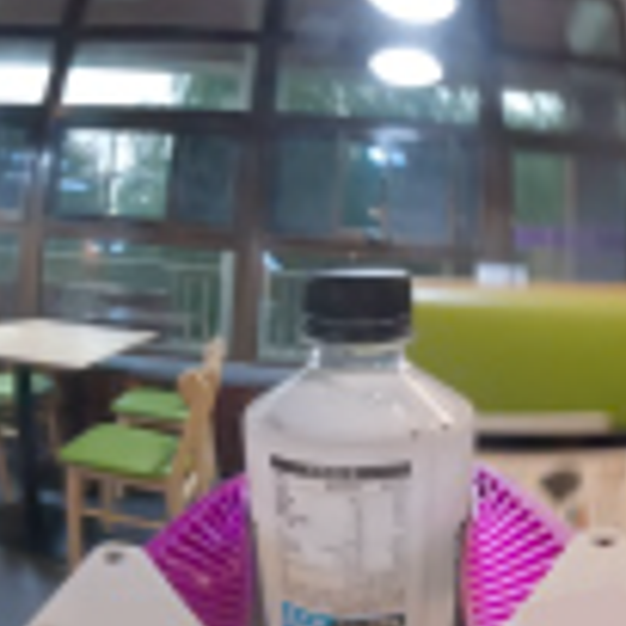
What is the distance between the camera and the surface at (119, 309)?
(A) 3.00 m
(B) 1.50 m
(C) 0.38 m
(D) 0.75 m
A
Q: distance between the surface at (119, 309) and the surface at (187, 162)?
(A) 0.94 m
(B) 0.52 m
A
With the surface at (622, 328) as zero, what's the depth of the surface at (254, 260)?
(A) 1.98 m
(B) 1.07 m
A
